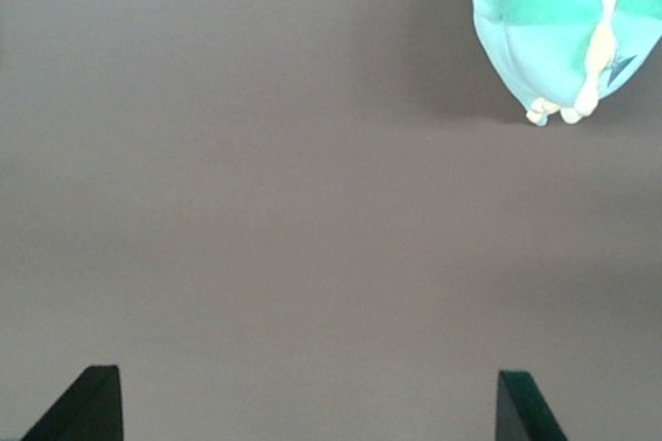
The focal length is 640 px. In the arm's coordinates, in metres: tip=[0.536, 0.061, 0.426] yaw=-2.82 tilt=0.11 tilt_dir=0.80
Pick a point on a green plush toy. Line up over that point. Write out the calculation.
Green plush toy: pixel (572, 18)
Spot straight below the gripper: (387, 139)
Gap right in the picture ≈ 0.119 m
Gap up in the picture ≈ 0.100 m
Picture right, in the arm's axes = (cos(yaw), sin(yaw)) = (cos(-2.82), sin(-2.82)) = (-0.949, -0.316)
Picture up, in the arm's axes = (-sin(yaw), cos(yaw)) = (0.316, -0.949)
Move = gap right × picture right + gap up × picture up = 0.119 × (-0.949, -0.316) + 0.100 × (0.316, -0.949) = (-0.081, -0.133) m
Target = tip + move = (0.536, 0.061) + (-0.081, -0.133) = (0.455, -0.072) m
Distance to move = √((-0.081)² + (-0.133)²) = 0.156 m
Lined up already (within 0.02 m)? 0.156 ≥ 0.02, so no
